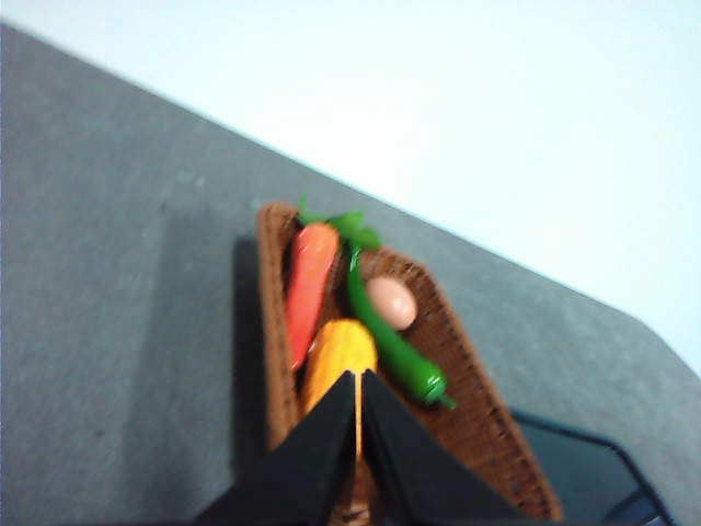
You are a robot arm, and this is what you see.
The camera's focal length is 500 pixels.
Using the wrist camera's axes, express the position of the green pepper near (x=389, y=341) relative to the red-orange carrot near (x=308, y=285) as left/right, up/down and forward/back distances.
Right 2.6 inches / down 1.9 inches / forward 0.9 inches.
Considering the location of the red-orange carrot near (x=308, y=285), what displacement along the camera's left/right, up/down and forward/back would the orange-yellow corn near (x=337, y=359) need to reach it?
Left 1.1 inches / up 1.8 inches / forward 2.8 inches.
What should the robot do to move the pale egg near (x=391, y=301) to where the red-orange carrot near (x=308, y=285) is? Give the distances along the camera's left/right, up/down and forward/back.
Left 2.8 inches / up 0.7 inches / back 2.6 inches.
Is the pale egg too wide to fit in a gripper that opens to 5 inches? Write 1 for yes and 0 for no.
0
